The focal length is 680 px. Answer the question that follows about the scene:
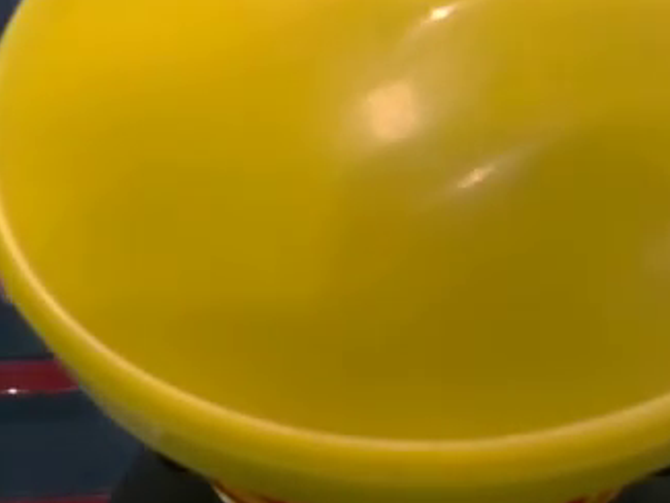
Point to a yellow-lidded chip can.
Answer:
[446,192]

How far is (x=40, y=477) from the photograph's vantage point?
3.383 feet

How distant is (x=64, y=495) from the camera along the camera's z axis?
1023mm

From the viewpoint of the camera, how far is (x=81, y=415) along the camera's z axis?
107.3 cm

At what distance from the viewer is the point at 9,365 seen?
71.7 cm

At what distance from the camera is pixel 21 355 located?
2.360 feet

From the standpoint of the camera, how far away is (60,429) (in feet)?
3.489
